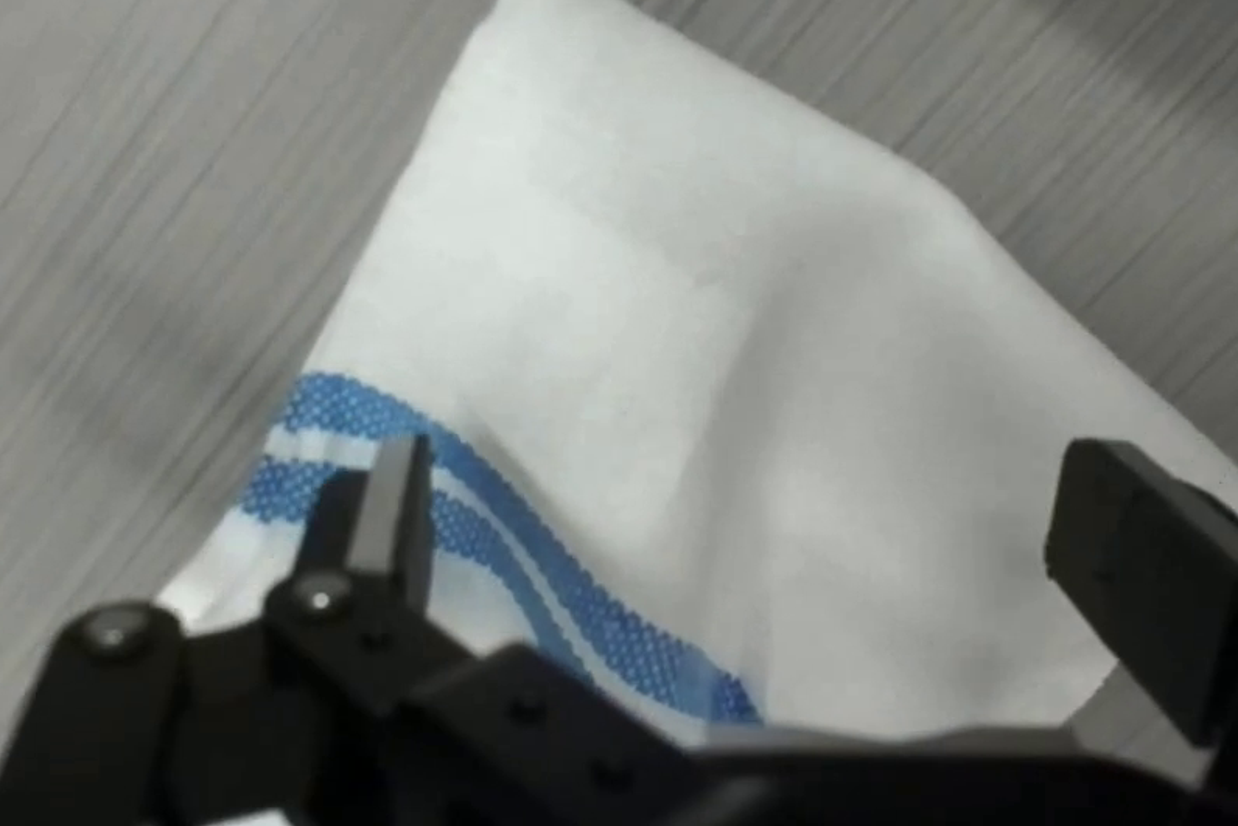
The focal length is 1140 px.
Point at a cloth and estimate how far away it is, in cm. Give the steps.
Position in the image: (747, 383)
Edge pixels: (349, 283), (1089, 693)
Span in pixels = sqrt((1089 - 349)^2 + (693 - 283)^2) = 846 px
Actual span ≈ 14.5 cm
Depth = focal length * actual span / span in pixels = 1140 * 14.5 / 846 = 19.5 cm
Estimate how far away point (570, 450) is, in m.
0.185
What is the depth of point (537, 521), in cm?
18.6
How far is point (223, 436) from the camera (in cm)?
20.3
